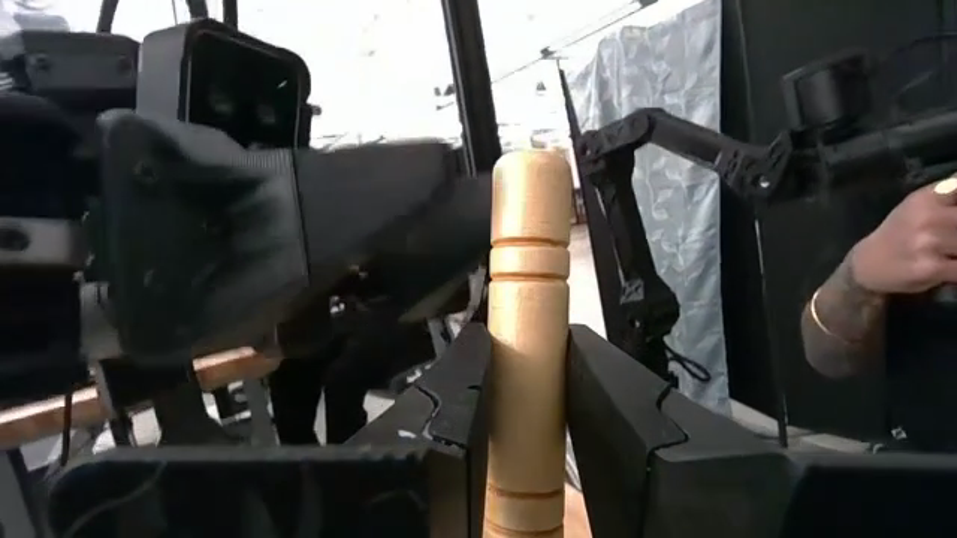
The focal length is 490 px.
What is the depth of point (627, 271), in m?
0.72
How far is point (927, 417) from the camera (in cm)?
56.7
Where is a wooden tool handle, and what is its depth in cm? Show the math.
Pixel: (533, 172)
Opposite edges: (492, 343), (565, 345)
Apparent size = sqrt((565 - 492)^2 + (345 - 343)^2) = 73 px
True size: about 1.4 cm
Distance = focal length * true size / apparent size = 490 * 1.4 / 73 = 9.4 cm
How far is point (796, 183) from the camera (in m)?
0.43
